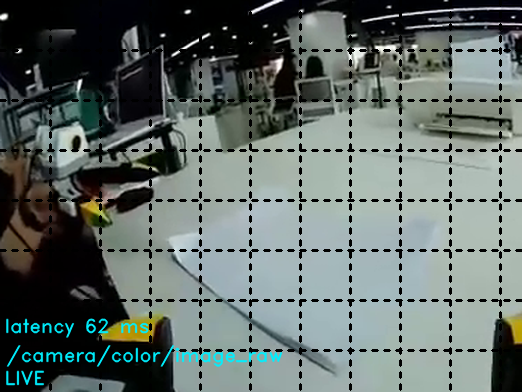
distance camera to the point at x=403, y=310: 22 centimetres
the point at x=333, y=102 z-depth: 322 centimetres
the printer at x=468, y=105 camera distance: 65 centimetres
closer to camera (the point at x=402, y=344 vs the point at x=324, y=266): the point at x=402, y=344
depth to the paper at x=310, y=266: 31 centimetres
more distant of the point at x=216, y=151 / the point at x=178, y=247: the point at x=216, y=151
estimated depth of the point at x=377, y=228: 35 centimetres
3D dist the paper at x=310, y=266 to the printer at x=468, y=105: 70 centimetres
